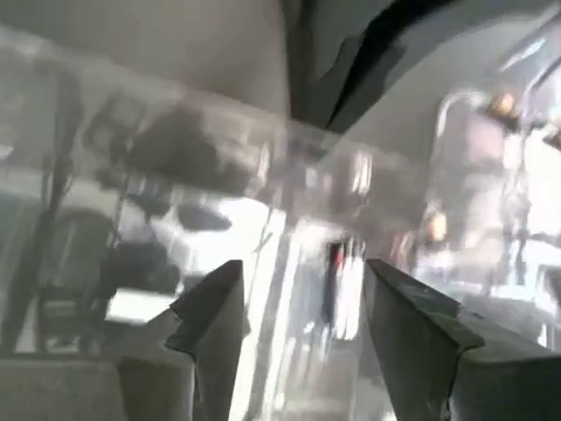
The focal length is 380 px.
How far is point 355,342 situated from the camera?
210 millimetres

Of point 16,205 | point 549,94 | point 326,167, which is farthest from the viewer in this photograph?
point 549,94

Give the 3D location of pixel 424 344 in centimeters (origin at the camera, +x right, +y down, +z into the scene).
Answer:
(2.7, 2.5, 7.2)

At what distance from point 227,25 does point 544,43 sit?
0.264 m

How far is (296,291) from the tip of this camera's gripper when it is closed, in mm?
95

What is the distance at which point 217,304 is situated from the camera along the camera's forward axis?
76mm

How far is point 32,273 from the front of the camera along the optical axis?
0.158 m

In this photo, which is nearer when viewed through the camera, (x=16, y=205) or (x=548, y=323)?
(x=16, y=205)

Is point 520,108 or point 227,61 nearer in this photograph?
point 227,61

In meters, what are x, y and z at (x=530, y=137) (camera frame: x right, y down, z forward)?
(0.186, -0.054, 0.289)

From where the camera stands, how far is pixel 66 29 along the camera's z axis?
181mm

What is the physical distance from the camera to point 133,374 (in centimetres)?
4.0

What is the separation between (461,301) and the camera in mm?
241

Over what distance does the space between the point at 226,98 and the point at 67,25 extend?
0.276 ft

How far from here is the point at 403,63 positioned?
11.0 cm

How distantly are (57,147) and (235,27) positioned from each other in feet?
0.381

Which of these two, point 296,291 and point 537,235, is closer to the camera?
point 296,291

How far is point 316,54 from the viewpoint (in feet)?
0.361

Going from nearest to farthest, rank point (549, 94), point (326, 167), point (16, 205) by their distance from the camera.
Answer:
point (16, 205), point (326, 167), point (549, 94)

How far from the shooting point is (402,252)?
0.762 feet

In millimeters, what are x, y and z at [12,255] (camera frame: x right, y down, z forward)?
(-115, 19, 157)

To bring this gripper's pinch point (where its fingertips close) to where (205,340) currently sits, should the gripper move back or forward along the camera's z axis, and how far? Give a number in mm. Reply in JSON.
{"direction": "back", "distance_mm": 44}

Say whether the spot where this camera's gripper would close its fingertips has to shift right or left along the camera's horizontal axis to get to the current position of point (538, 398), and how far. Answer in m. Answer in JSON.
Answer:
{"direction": "right", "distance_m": 0.025}

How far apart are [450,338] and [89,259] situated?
154 millimetres

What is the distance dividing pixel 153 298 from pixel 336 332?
0.322 ft

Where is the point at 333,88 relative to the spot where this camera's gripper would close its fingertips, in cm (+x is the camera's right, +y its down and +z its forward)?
(0.9, -5.6, 0.3)

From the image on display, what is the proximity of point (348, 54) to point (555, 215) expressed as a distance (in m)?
0.261
